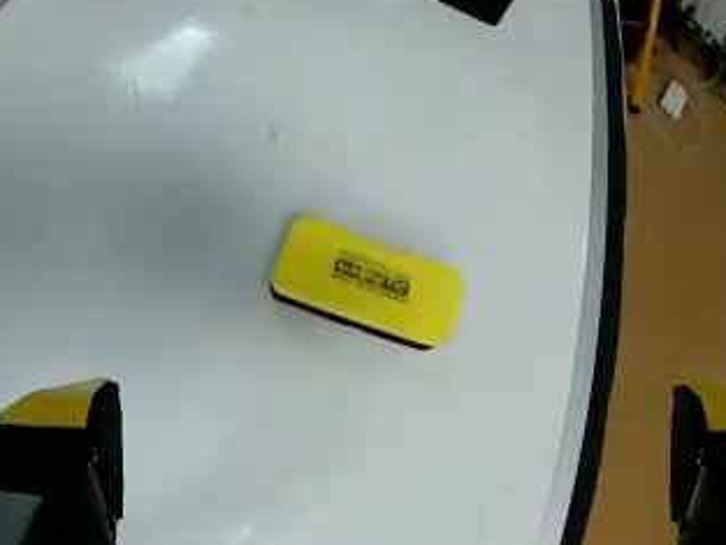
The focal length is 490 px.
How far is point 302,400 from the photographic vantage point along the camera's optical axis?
0.280m

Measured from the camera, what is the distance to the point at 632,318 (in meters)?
1.289

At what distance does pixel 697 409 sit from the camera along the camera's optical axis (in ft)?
0.254

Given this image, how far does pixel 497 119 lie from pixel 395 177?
0.375 feet

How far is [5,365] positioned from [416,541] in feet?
0.875

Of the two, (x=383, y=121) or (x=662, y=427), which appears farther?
(x=662, y=427)

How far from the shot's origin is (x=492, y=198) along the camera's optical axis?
0.355 metres

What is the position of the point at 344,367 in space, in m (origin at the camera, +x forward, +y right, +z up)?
(0.292, -0.011, -0.058)

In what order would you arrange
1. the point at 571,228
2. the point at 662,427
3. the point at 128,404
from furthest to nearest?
the point at 662,427 → the point at 571,228 → the point at 128,404

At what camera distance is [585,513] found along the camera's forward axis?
0.287 m

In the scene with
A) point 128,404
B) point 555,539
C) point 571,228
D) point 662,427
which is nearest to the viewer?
point 128,404

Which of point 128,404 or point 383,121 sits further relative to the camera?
point 383,121

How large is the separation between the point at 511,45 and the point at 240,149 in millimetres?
284

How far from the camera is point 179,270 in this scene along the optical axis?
11.32 inches

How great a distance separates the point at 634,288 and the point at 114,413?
151.0 cm

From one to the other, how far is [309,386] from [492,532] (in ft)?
0.489

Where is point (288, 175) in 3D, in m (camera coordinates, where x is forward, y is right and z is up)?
(0.325, -0.051, 0.065)

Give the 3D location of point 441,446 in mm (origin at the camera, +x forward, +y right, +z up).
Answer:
(287, 46, -109)

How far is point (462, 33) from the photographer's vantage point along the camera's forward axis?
411 mm

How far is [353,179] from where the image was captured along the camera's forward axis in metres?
0.335

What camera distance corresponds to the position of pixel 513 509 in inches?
11.05

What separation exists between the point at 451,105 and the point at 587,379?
0.790 feet
